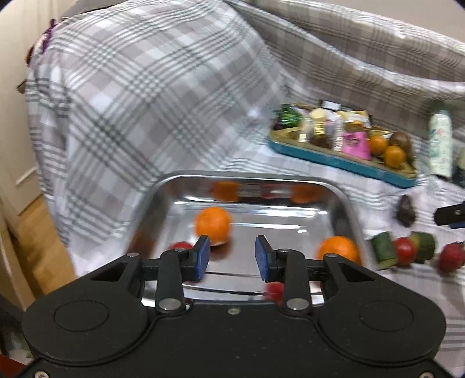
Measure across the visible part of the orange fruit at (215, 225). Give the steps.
Physical size: about 3.8 cm
Edge pixels: (194, 223), (230, 227)
Apparent size = sqrt((230 - 194)^2 + (227 - 223)^2) = 36 px
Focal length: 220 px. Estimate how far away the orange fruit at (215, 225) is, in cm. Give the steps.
Distance = focal length * physical size / apparent size = 220 * 3.8 / 36 = 23.2 cm
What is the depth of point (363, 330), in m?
0.043
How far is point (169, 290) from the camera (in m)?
0.067
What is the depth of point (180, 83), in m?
0.291
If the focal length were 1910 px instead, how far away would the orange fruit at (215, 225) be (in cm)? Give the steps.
Distance = focal length * physical size / apparent size = 1910 * 3.8 / 36 = 201.6 cm
